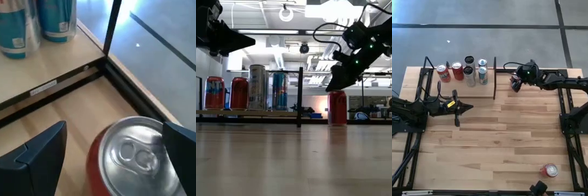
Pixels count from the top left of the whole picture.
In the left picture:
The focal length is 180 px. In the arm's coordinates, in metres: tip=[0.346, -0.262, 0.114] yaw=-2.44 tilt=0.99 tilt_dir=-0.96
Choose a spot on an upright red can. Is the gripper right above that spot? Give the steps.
Upright red can: pixel (134, 155)
Going straight down, the gripper lands at: (117, 133)
Offset right in the picture ≈ 0.012 m
Offset up in the picture ≈ -0.013 m
Picture right, in the arm's axes = (cos(yaw), sin(yaw)) = (cos(-2.44), sin(-2.44)) = (-0.764, -0.645)
Picture up, in the arm's axes = (-sin(yaw), cos(yaw)) = (0.645, -0.764)
Move = offset right * picture right + offset up * picture up = 0.012 * (-0.764, -0.645) + (-0.013) * (0.645, -0.764) = (-0.018, 0.002) m
New position = tip + move = (0.346, -0.262) + (-0.018, 0.002) = (0.328, -0.260) m
Distance to move = sqrt((-0.018)^2 + 0.002^2) = 0.018 m
Lined up (within 0.02 m)? 0.018 < 0.02, so yes
